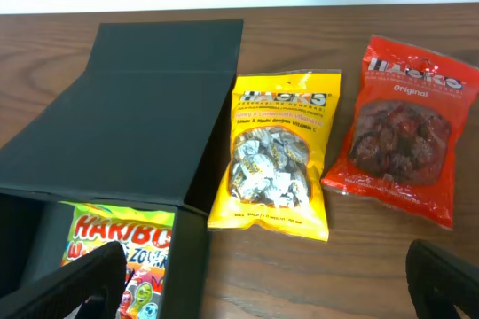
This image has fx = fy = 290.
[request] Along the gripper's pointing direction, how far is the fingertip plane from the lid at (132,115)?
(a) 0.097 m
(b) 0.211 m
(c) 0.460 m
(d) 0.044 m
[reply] (b)
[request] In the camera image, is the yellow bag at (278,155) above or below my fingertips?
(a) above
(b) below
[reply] (a)
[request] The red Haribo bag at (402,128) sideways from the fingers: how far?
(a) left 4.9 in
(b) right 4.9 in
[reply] (b)
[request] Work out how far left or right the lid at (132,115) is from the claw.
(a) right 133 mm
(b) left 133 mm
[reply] (b)
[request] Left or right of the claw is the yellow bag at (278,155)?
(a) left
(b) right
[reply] (b)
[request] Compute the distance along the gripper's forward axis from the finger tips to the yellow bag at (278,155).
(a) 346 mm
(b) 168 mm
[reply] (b)
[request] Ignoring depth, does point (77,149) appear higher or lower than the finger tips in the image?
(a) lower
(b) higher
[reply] (b)
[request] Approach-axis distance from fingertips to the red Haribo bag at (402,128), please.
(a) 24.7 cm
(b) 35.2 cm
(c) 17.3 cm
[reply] (c)
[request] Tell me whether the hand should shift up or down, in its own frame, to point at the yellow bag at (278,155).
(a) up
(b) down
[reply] (b)
